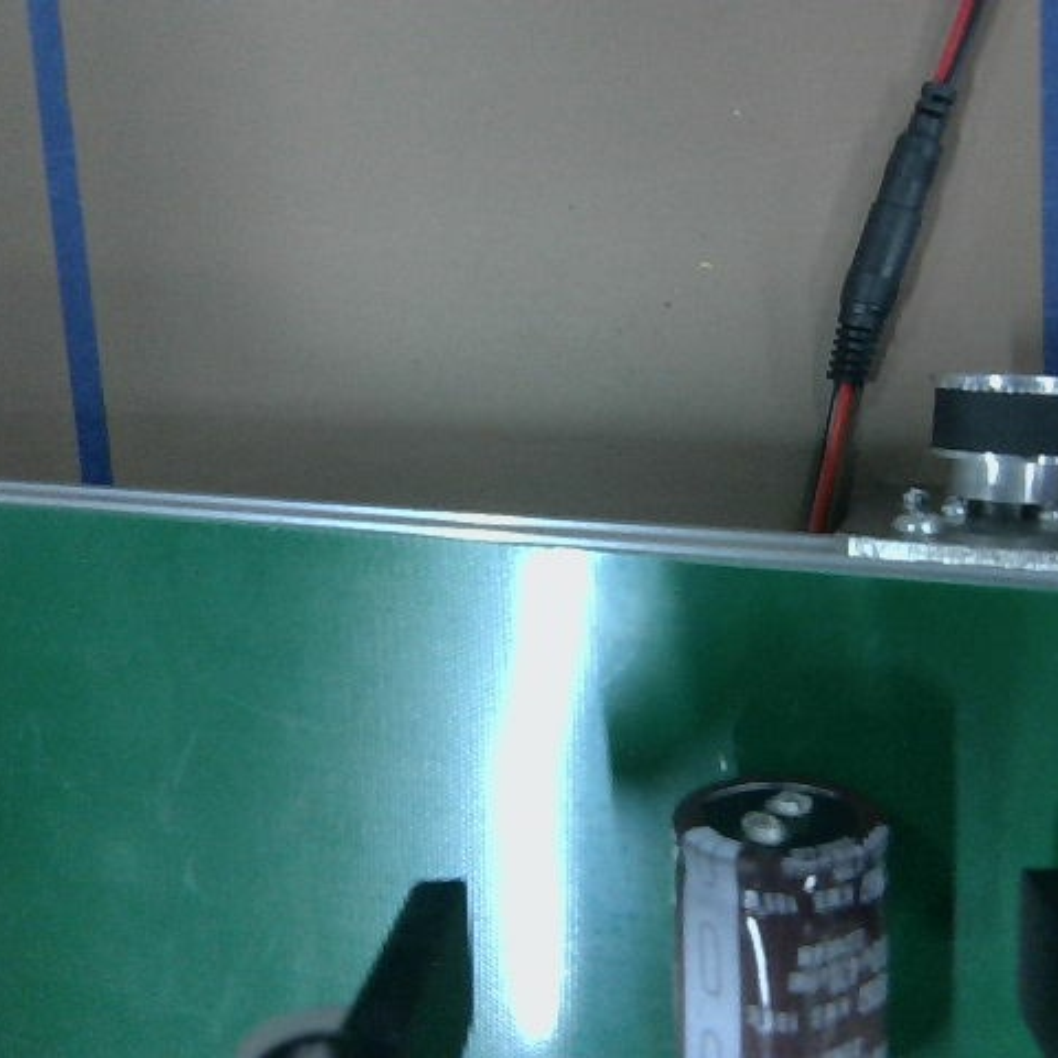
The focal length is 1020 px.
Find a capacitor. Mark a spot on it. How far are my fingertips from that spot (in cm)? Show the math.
Where the fingertips would meet: at (739, 905), depth ≈ 16.0 cm
Capacitor: at (781, 860), depth ≈ 13.5 cm
Forward = object depth - fingertip depth = 13.5 - 16.0 = -2.5 cm
Right of the fingertips ≈ 0.4 cm
Down from the fingertips ≈ -1.5 cm
Straight-line distance = sqrt(forward^2 + right^2 + down^2) = sqrt((-2.5)^2 + 0.4^2 + (-1.5)^2) = 2.9 cm
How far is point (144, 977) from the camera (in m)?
0.20
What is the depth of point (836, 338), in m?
0.21
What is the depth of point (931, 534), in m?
0.15
